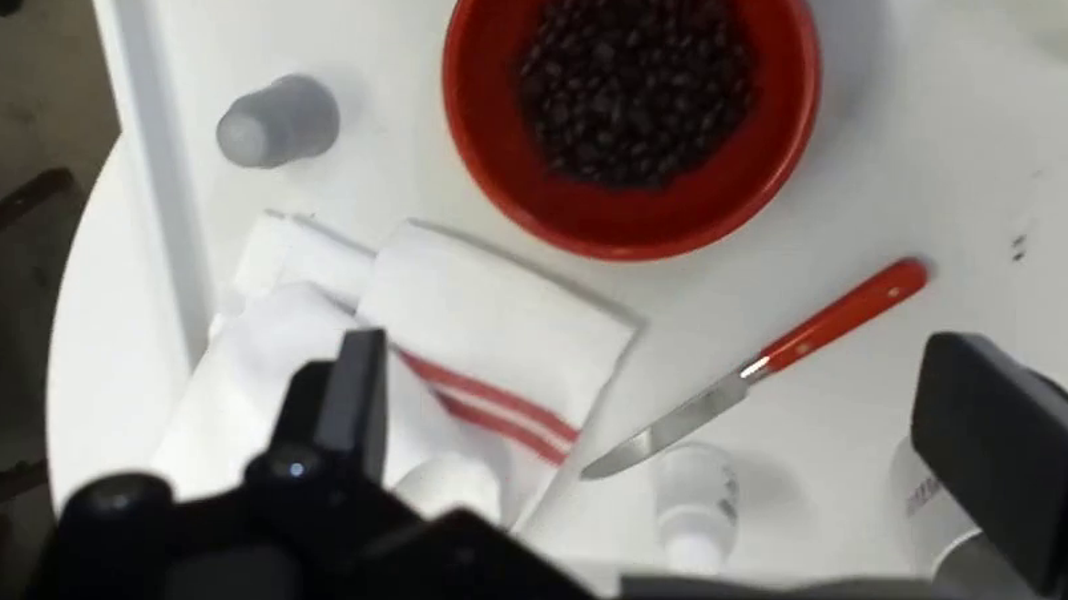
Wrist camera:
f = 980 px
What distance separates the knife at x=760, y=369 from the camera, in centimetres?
Around 50.5 cm.

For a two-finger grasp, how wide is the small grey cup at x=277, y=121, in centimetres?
Around 3.9 cm.

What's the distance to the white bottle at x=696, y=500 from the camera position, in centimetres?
Around 50.2 cm.

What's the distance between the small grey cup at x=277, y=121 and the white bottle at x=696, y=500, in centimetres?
Around 28.7 cm.

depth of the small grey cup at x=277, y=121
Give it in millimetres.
Around 482 mm.

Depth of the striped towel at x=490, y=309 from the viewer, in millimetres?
Around 530 mm.

